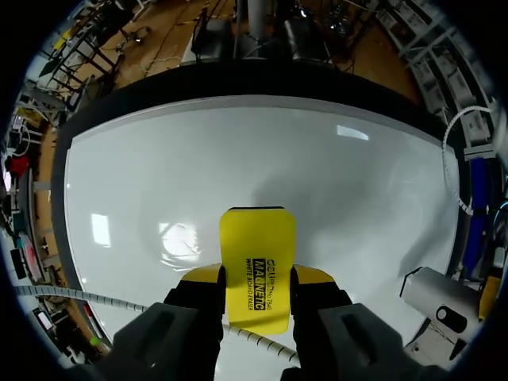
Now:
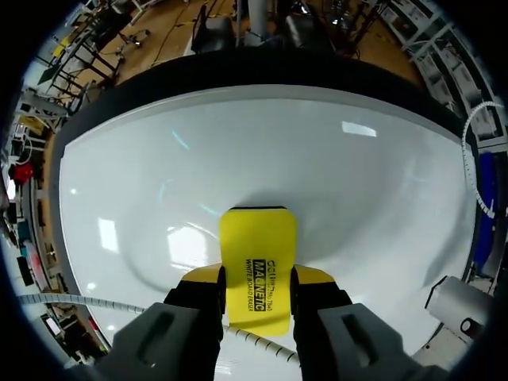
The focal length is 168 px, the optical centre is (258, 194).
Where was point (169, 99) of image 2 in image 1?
[173, 103]
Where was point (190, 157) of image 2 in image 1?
[192, 159]
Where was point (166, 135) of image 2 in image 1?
[169, 137]
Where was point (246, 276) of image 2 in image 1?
moved
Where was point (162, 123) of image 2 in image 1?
[165, 125]
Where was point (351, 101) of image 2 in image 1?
[342, 111]
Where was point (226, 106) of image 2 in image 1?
[227, 113]
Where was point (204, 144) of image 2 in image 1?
[205, 147]
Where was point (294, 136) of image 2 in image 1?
[288, 142]
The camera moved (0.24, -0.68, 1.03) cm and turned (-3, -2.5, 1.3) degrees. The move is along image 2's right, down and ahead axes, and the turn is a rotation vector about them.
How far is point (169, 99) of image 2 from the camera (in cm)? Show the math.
Same point in image 1: (173, 103)
Lens distortion: too large to triangulate
Depth by eye ≈ 13.1 cm
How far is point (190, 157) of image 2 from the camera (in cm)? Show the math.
Same point in image 1: (192, 159)
Lens distortion: small
Without the rotation = (192, 159) rotated by (3, 2.5, -1.3) degrees = (199, 152)
Parallax in x = 199 - 190 = 9 px, too small to triangulate
Depth by eye ≈ 13.1 cm
